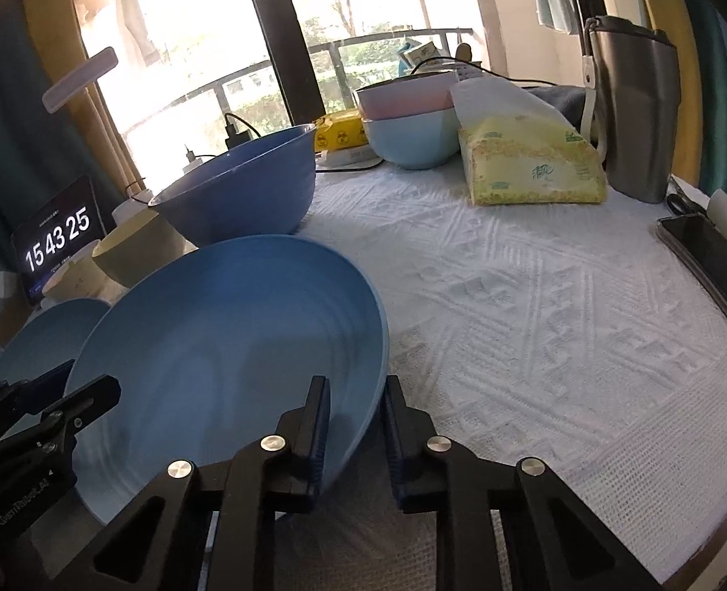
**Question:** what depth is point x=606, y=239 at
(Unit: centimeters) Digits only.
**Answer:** 16.1

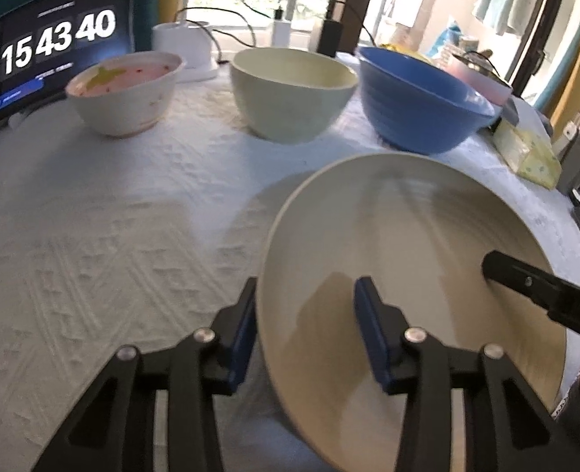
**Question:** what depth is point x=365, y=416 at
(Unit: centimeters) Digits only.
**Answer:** 8.9

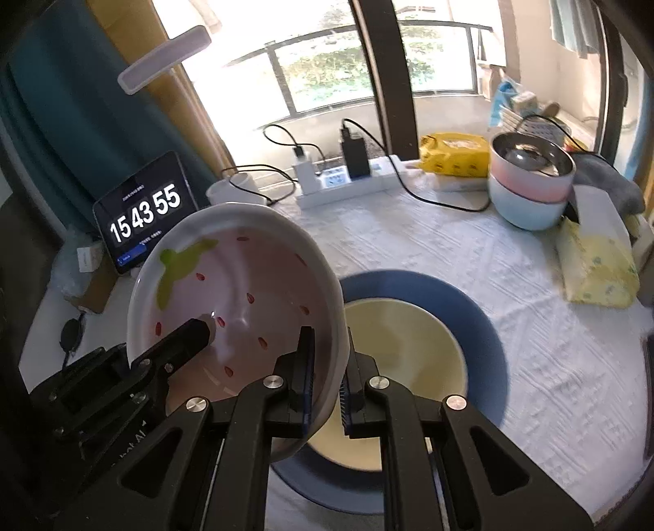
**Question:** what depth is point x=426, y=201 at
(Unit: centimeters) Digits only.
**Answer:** 30.7

